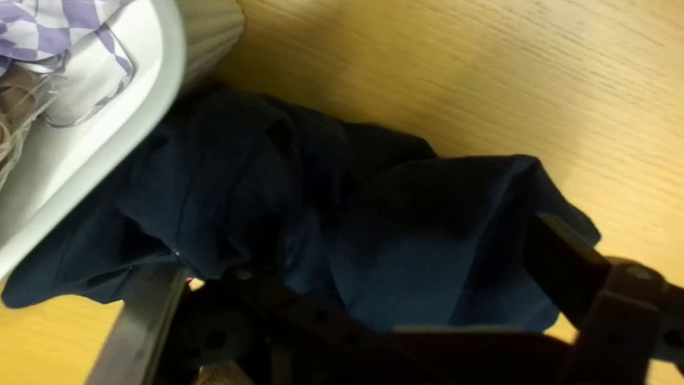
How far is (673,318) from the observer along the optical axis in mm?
107

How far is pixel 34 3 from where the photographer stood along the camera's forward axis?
222 millimetres

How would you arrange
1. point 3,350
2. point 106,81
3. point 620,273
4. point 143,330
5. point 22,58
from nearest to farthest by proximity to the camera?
1. point 143,330
2. point 620,273
3. point 22,58
4. point 106,81
5. point 3,350

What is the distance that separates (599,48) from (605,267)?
0.645ft

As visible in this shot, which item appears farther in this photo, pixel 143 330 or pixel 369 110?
pixel 369 110

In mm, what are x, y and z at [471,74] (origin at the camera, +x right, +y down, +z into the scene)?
(77, -71, 267)

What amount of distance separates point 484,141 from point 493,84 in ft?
0.118

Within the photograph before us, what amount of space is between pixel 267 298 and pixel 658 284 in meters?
0.094

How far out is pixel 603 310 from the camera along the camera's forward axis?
0.093 m

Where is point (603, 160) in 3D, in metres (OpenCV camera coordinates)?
(0.167, -0.021, 0.289)

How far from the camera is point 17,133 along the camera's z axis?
233 millimetres

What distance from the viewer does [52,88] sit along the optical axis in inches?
9.97

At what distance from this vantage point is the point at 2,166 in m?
0.235

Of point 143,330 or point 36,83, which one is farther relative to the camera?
point 36,83

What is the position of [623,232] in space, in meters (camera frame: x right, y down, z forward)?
(0.192, 0.027, 0.309)

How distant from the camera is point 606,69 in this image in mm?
268

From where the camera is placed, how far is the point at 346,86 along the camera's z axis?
26.8 cm

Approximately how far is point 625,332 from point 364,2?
21.6cm

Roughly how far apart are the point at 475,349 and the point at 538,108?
225 millimetres

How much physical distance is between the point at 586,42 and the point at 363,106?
0.441 feet

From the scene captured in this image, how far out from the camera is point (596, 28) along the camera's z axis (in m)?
0.259

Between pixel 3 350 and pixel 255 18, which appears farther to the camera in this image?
pixel 3 350

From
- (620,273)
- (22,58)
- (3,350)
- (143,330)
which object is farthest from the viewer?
(3,350)
